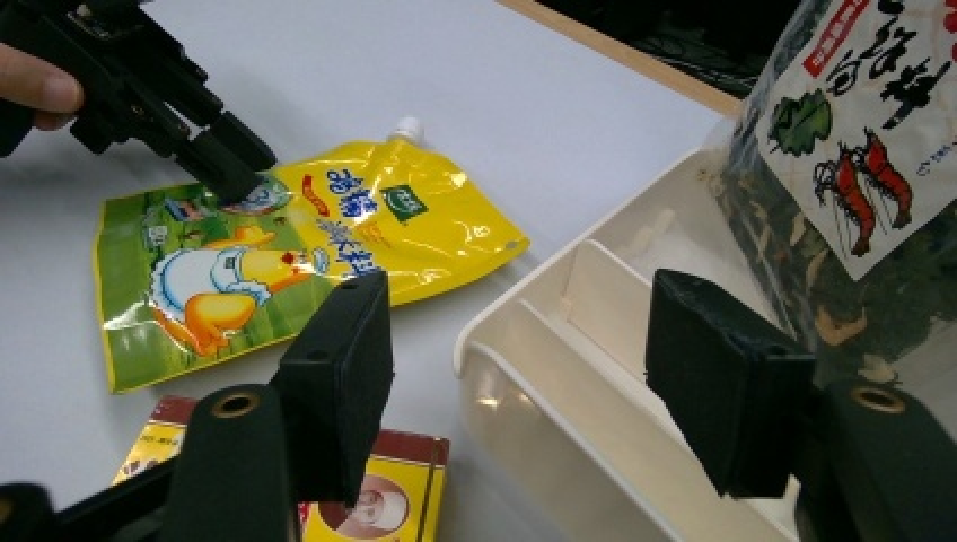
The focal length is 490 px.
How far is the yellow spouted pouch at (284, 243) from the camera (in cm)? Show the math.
True span ≈ 20.1 cm
Edges: (101, 301), (471, 185)
Apparent span = √((471 − 101)² + (301 − 185)²) = 388 px
Distance from the camera = focal length × true span / apparent span = 490 × 20.1 / 388 = 25.4 cm
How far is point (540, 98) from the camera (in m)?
0.40
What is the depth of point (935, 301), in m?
0.15
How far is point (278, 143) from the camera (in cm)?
33.7
